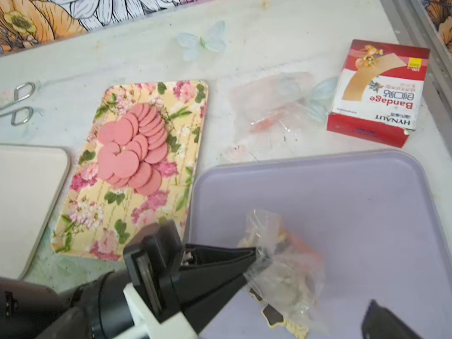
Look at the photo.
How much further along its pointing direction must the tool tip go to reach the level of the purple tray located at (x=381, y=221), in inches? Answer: 9.0 inches in the pointing direction.
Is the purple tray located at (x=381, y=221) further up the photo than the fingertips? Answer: Yes.
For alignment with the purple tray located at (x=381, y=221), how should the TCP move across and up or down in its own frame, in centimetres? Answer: Move 18.9 centimetres right and 14.2 centimetres down.
